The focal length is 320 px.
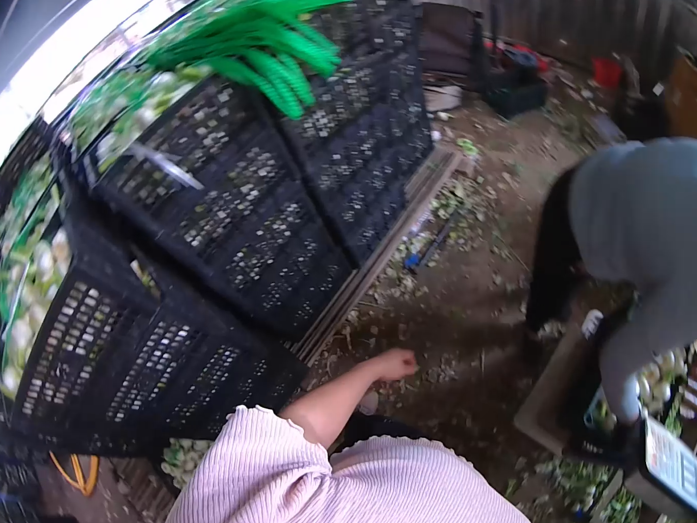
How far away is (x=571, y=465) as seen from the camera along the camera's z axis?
35.58 inches

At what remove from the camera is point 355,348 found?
156.1cm

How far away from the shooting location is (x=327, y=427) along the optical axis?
0.36 m

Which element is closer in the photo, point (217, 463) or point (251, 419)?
point (217, 463)

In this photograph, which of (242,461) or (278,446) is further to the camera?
(278,446)

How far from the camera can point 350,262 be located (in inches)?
59.80

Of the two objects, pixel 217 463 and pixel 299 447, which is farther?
pixel 299 447

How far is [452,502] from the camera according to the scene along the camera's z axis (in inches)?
7.95

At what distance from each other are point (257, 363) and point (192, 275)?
37.9cm

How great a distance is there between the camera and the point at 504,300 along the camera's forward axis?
1465mm

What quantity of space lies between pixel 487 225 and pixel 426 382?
37.54 inches

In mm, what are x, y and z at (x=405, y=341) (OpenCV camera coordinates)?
(279, 391, 1503)

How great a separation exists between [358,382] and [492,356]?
1129 mm

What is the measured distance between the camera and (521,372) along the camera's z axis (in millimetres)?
1255

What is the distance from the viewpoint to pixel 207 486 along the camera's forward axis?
13.8cm

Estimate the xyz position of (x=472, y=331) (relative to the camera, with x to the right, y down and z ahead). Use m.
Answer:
(0.600, 0.342, 1.429)

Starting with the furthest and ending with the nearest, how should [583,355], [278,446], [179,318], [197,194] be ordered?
1. [583,355]
2. [197,194]
3. [179,318]
4. [278,446]

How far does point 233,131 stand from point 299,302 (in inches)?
32.65

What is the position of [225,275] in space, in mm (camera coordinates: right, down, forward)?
(-392, 44, 955)

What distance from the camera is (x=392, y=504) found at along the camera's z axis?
0.17 meters

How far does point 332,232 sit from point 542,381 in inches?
42.01

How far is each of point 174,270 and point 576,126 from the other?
2.84 meters

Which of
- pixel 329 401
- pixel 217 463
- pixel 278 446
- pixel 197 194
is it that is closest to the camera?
pixel 217 463
